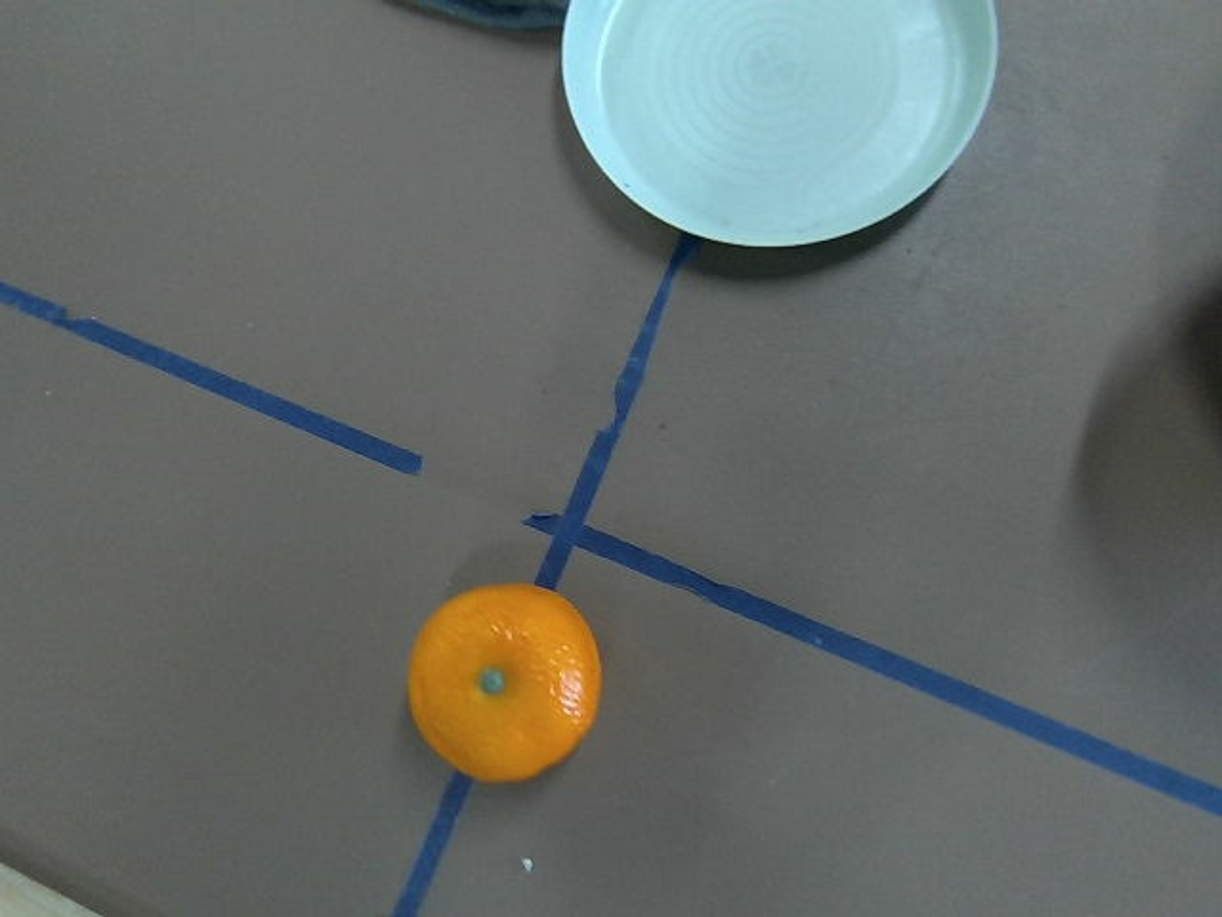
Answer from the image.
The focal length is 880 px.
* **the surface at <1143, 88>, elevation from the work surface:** 0 mm.
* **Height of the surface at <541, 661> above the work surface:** 48 mm.
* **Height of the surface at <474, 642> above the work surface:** 42 mm.
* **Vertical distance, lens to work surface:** 355 mm.
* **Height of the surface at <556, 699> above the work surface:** 46 mm.
